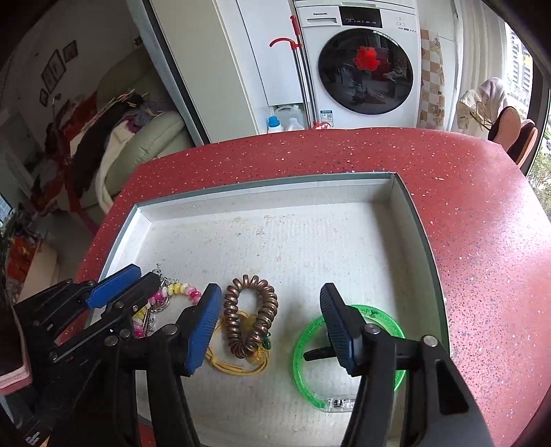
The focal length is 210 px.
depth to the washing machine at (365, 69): 71 centimetres
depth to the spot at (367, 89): 80 centimetres
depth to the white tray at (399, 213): 15 centimetres
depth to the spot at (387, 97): 79 centimetres
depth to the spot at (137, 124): 76 centimetres
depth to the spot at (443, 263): 13 centimetres
